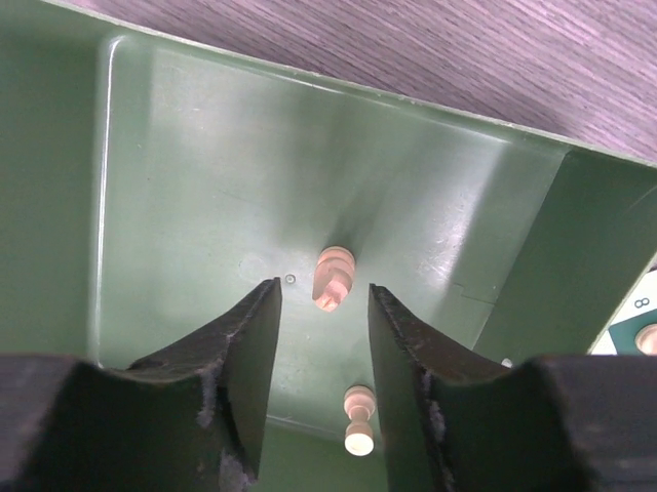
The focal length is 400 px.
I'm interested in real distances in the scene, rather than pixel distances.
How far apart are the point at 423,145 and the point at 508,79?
0.039m

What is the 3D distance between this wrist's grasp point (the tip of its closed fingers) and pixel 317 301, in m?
0.006

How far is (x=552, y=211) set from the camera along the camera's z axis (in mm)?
159

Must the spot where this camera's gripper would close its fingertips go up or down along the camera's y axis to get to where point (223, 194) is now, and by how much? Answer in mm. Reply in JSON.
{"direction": "up", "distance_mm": 41}

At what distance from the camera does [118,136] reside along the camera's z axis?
172 millimetres

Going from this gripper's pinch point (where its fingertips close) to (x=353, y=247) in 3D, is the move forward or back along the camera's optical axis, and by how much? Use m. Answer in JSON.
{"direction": "forward", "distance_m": 0.033}

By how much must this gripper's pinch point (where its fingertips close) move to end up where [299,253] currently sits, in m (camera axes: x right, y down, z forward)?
(-0.011, -0.014, 0.036)

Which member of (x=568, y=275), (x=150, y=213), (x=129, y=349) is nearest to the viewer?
(x=568, y=275)

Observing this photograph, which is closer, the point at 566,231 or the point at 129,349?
the point at 566,231

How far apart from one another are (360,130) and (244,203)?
60mm

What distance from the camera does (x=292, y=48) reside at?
0.155 metres

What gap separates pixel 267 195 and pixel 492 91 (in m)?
0.100

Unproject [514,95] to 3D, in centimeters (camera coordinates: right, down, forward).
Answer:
(7.2, -5.8, 15.5)

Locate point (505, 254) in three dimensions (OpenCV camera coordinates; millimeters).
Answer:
(78, 4, 178)

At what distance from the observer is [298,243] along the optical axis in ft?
0.602

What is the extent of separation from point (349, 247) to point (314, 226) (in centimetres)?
1.9

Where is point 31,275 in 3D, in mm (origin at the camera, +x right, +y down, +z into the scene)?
(-116, 12, 155)

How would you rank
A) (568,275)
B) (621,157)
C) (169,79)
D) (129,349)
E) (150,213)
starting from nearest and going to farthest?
(621,157) < (568,275) < (169,79) < (150,213) < (129,349)

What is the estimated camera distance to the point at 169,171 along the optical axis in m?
0.176

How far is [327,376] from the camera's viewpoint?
0.210 meters

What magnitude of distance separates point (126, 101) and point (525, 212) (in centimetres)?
17.4

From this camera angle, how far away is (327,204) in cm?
17.6

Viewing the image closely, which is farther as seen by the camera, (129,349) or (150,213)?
(129,349)

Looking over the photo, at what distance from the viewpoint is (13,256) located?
143 mm

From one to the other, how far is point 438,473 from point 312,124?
134mm

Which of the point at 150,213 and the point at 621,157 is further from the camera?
the point at 150,213

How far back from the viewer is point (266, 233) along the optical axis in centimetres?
18.3
